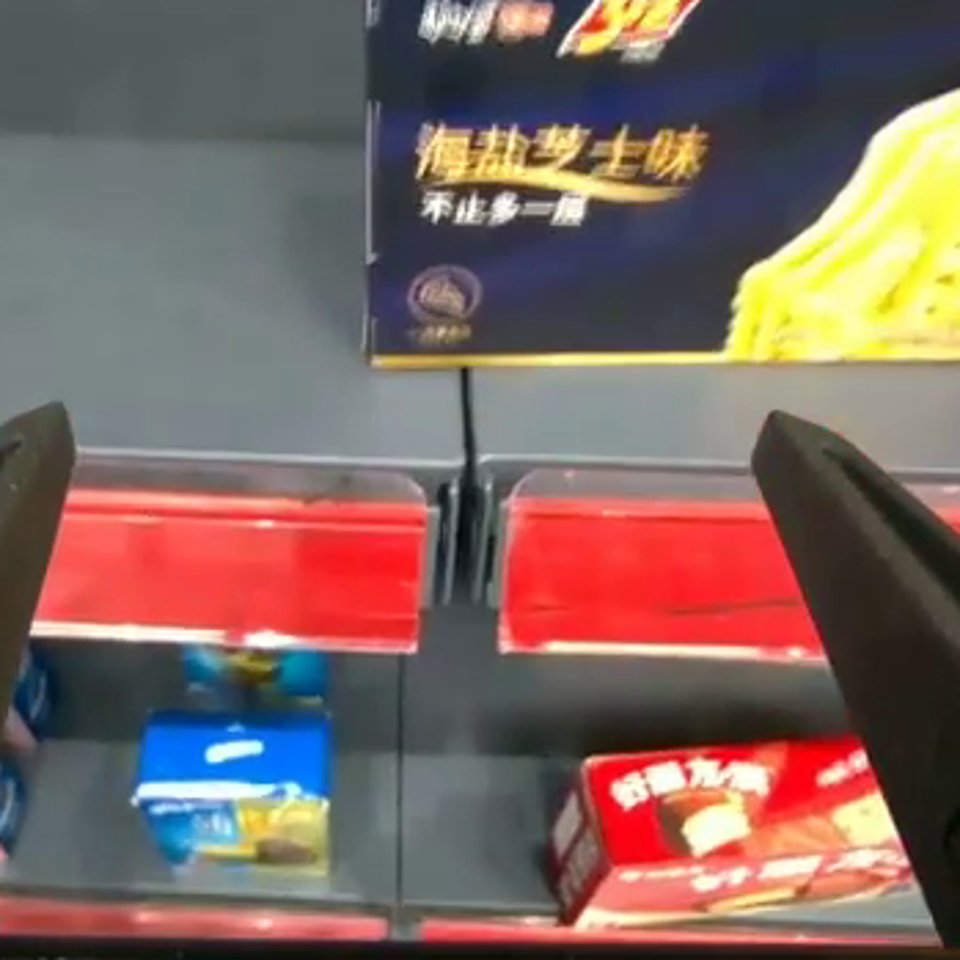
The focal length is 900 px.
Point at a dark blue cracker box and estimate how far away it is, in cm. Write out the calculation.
Pixel: (235, 768)
Opposite edges: (136, 787), (328, 792)
Apparent size = sqrt((328 - 136)^2 + (792 - 787)^2) = 192 px
True size ≈ 9.4 cm
Depth = focal length * true size / apparent size = 900 * 9.4 / 192 = 44.1 cm
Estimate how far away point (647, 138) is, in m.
0.183
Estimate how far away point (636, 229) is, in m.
0.200
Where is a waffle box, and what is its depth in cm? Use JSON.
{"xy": [719, 163], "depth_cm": 18.7}
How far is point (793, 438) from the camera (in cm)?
11.3
